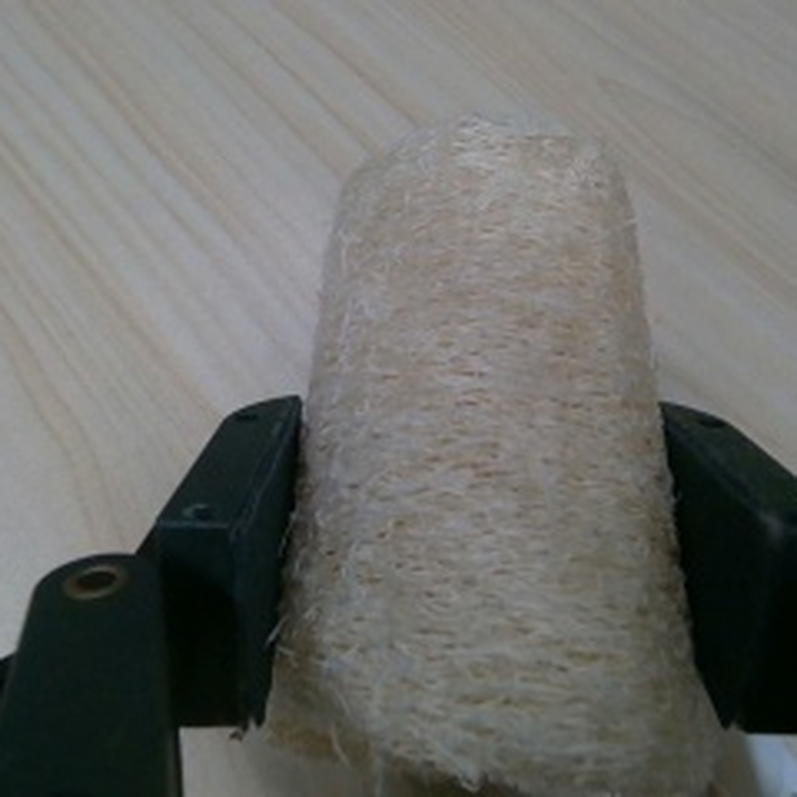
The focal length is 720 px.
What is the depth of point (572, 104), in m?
0.18
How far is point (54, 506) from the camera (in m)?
0.13
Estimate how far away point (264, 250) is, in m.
0.15
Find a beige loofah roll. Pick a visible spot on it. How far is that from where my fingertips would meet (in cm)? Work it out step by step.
Where the fingertips would meet: at (454, 453), depth ≈ 11.2 cm
Beige loofah roll: at (483, 662), depth ≈ 6.9 cm
Ahead = object depth - fingertip depth = 6.9 - 11.2 = -4.3 cm
Right of the fingertips ≈ -0.1 cm
Down from the fingertips ≈ 1.7 cm
Straight-line distance = √(ahead² + right² + down²) = √((-4.3)² + (-0.1)² + 1.7²) = 4.6 cm
